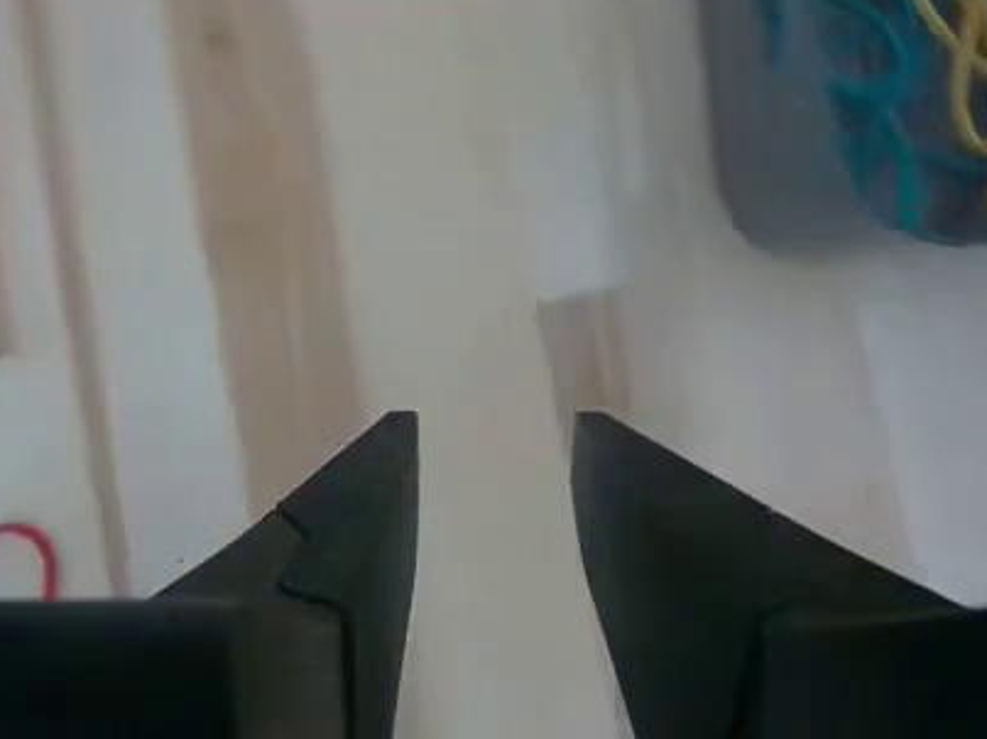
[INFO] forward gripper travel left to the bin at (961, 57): 5.3 inches
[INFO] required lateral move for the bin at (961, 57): Right
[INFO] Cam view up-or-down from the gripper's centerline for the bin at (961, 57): Up
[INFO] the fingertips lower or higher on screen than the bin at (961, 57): Lower
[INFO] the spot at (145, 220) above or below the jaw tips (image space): Above
